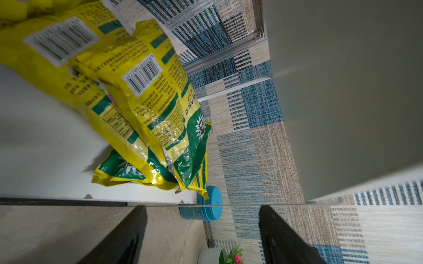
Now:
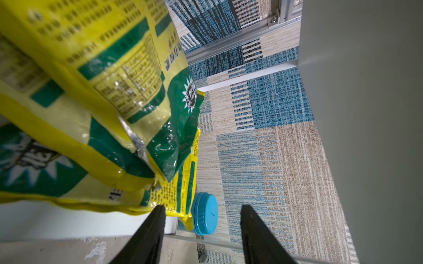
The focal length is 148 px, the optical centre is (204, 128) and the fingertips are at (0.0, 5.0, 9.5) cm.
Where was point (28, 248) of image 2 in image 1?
[87, 226]
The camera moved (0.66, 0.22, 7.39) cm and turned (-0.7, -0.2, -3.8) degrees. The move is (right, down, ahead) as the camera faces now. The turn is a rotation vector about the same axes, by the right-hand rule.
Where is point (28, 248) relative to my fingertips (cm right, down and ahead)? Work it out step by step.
In image 1: (87, 226)
Lens distortion: small
With the camera's turn undone = (87, 226) rotated by (0.7, 0.2, 3.8) degrees = (83, 215)
Parallax in x = 83 - 28 = 55 px
Pixels from centre = 83 - 204 = -121 px
Depth = (focal length * move right - pixels from centre * move ahead) / parallax = (148 * 0.66 - (-121) * 7.39) / 55 = (97.68 - (-894.19)) / 55 = 991.87 / 55 = 18.0 cm
Right of the camera: about -21.4 cm
Down from the camera: about 13.8 cm
Offset = (right, down, depth) - fingertips = (-21.4, 13.8, 18.0) - (0.0, 5.0, 9.5) = (-21.4, 8.8, 8.5) cm
Between the fingers? no
